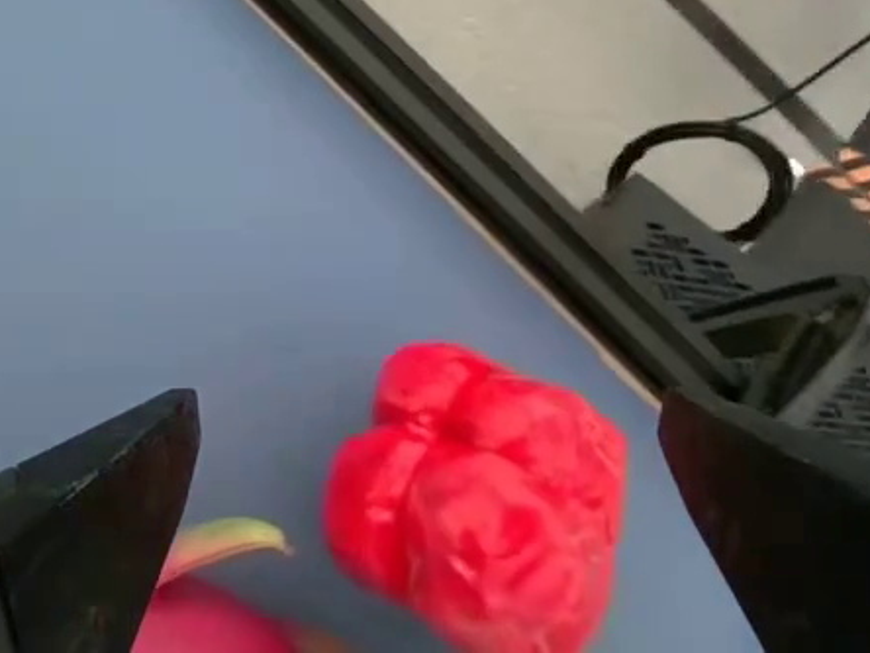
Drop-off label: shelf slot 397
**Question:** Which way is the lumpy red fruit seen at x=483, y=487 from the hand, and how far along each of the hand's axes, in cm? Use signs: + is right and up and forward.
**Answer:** [+1.3, -2.6, +1.3]

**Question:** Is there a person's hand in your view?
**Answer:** No, none in view.

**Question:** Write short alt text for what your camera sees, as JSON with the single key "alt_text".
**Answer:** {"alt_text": "A lumpy red object on a blue-grey surface between two dark gripper jaws, with a pink item at the lower left and a coiled black cable beyond the surface's edge."}

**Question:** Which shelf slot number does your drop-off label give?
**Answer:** Slot 397

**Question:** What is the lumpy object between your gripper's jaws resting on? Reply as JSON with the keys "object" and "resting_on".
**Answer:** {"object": "lumpy object", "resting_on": "flat blue-grey surface"}

